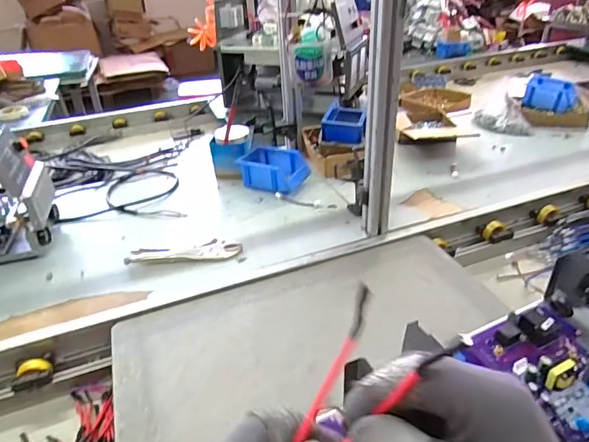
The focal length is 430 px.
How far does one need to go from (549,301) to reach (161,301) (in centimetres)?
57.6

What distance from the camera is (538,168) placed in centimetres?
109.4

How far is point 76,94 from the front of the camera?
2222mm

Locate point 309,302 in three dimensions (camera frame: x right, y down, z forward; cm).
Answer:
(2.5, 13.6, 71.3)

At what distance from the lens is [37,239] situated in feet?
2.739

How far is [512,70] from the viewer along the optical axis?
2170mm

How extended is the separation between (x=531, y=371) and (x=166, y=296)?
55.6 centimetres

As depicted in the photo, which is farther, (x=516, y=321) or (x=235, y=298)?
(x=235, y=298)

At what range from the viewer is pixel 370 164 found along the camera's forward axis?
2.552 ft

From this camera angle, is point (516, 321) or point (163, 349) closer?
point (516, 321)

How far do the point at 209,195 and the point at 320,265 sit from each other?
1.254 feet

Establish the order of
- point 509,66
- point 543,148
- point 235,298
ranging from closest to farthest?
point 235,298 → point 543,148 → point 509,66

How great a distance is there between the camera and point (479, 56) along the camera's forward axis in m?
2.168

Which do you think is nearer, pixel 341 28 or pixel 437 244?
pixel 437 244

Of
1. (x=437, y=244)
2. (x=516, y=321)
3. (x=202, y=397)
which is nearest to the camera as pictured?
(x=516, y=321)

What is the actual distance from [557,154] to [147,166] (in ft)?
3.969

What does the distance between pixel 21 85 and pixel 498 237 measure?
1939 millimetres

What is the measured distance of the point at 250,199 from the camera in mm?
1005

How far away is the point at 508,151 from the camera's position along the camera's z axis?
118.6cm

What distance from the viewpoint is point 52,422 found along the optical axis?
0.631 m

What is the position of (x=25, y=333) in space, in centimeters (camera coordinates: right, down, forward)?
(-42.5, 17.8, 67.6)

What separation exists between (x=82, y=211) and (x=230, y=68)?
0.781 metres

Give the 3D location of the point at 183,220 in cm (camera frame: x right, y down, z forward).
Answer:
(-24.4, -0.1, 94.1)
